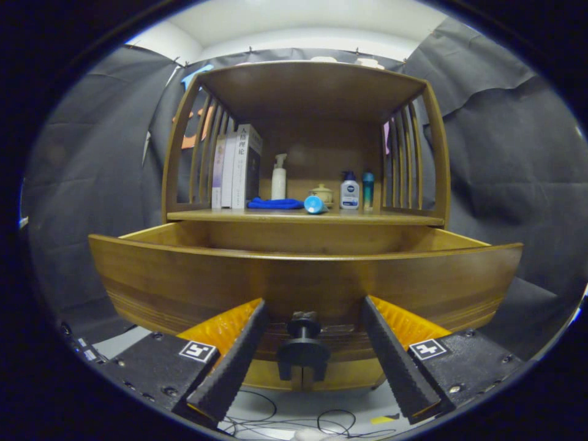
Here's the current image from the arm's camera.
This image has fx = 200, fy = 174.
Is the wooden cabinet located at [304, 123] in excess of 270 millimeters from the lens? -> Yes.
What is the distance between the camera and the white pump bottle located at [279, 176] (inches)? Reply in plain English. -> Along the camera's viewing axis, the white pump bottle located at [279, 176] is 23.7 inches out.
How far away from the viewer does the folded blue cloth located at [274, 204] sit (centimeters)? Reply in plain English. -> The camera sees the folded blue cloth located at [274, 204] at a depth of 51.3 centimeters.
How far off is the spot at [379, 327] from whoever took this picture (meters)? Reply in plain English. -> From the lens, the spot at [379, 327] is about 0.095 meters away.
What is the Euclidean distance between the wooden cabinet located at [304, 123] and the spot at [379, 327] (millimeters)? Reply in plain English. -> The direct distance between the wooden cabinet located at [304, 123] and the spot at [379, 327] works out to 705 millimeters.
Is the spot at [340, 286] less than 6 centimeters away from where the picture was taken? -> No.
